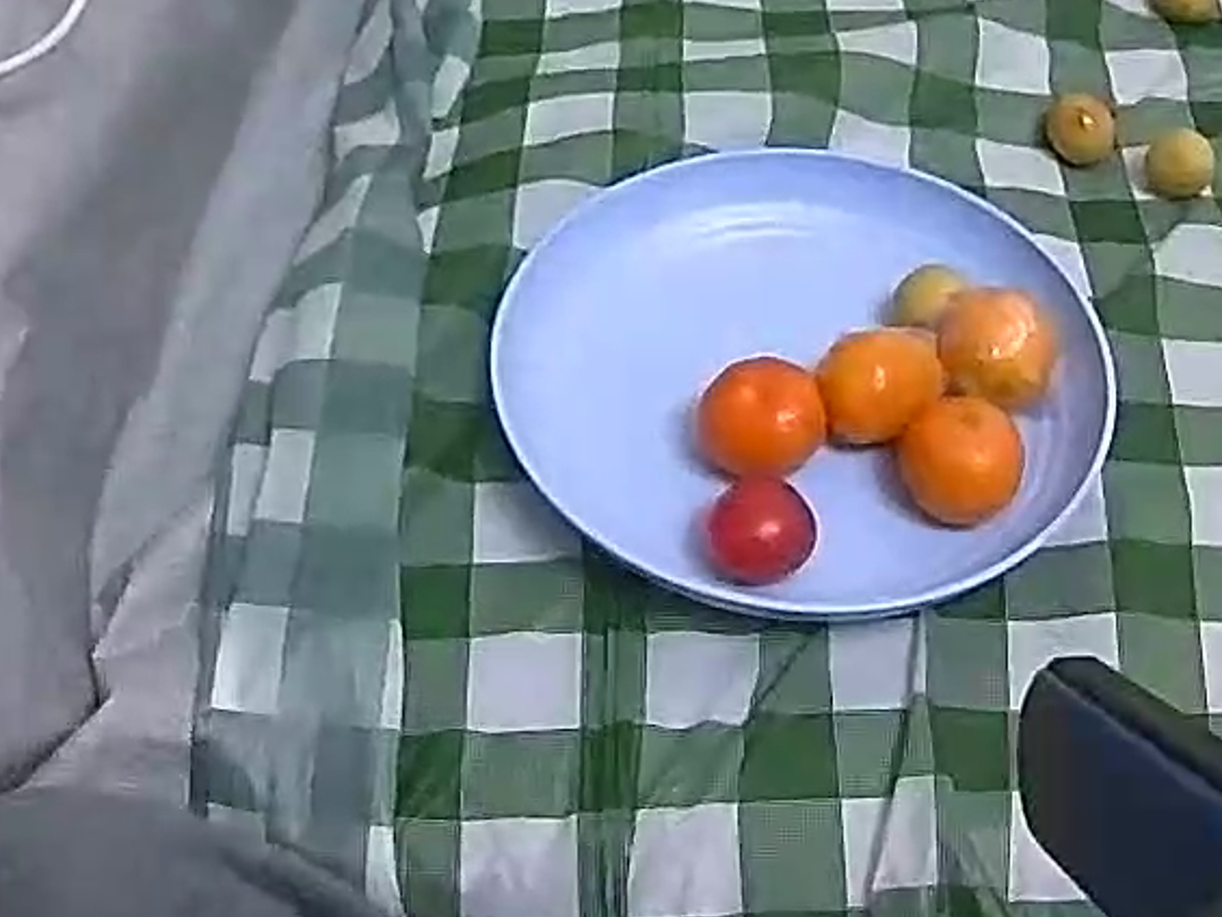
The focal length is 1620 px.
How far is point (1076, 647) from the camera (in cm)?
43.9
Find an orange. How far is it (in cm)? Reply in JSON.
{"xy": [965, 442], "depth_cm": 46.5}
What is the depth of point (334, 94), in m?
0.648
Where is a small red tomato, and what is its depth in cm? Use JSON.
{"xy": [762, 530], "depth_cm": 45.3}
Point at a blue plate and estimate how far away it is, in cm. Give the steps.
Location: (701, 267)
Endpoints: (492, 383), (1112, 383)
Span in pixels = 1112 − 492 = 620 px
Real span ≈ 19.7 cm
Distance from the camera = focal length × real span / span in pixels = 1620 × 19.7 / 620 = 51.5 cm
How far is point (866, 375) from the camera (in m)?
0.484
